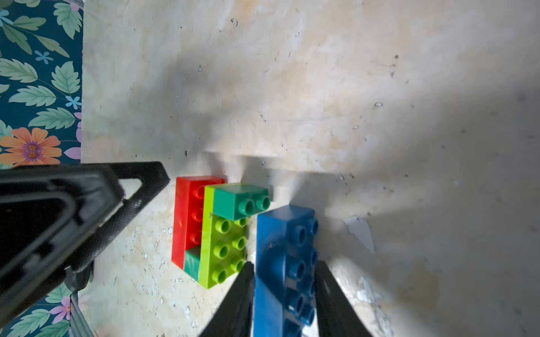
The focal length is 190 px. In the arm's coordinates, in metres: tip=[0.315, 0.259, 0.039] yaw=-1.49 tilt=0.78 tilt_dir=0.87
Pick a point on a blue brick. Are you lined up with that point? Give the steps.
Blue brick: pixel (283, 239)
Where the gripper would land if lowered vertically: (279, 271)
Offset right in the image ≈ 0.009 m
Offset up in the image ≈ 0.019 m
Image right, in the arm's axes = (cos(yaw), sin(yaw)) = (cos(-1.49), sin(-1.49)) = (0.081, -0.997)
Image up, in the arm's axes = (-sin(yaw), cos(yaw)) = (0.997, 0.081)
Move = offset right * image right + offset up * image up = 0.009 * (0.081, -0.997) + 0.019 * (0.997, 0.081) = (0.020, -0.007) m
Goal = tip + move = (0.315, 0.259) + (0.020, -0.007) = (0.335, 0.252) m
Distance to move = sqrt(0.020^2 + (-0.007)^2) = 0.021 m
Lined up (within 0.02 m)? 0.021 >= 0.02, so no
